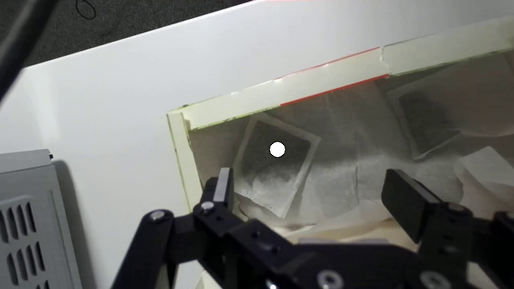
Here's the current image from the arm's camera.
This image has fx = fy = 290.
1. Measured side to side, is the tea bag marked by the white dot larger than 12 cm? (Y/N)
N
